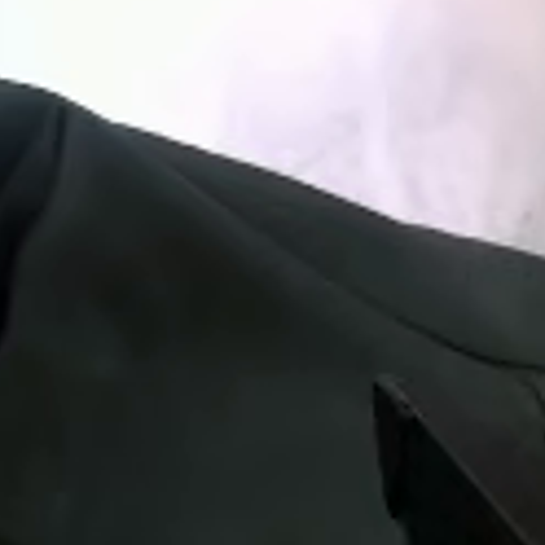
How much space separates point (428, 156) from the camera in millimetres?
398

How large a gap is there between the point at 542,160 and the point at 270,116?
13.2cm

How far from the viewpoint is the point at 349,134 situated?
0.377m

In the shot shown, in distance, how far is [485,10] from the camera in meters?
0.405

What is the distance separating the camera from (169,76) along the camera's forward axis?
33.2 cm

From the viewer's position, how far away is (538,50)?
1.389 feet

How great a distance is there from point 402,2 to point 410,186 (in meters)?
0.067

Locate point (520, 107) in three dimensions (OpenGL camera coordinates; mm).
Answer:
(96, 64, -422)

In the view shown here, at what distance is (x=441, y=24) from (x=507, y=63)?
3.7 cm

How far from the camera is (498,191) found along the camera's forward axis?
0.421 metres

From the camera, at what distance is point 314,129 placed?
36.8cm

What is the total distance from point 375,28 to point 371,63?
12 mm

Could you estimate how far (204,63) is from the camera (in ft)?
1.112

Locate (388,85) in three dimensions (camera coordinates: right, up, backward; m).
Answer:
(0.042, 0.067, -0.384)

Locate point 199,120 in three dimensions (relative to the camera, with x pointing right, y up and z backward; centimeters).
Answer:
(-2.3, 4.9, -34.1)

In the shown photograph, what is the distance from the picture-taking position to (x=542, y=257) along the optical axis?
43.9 centimetres
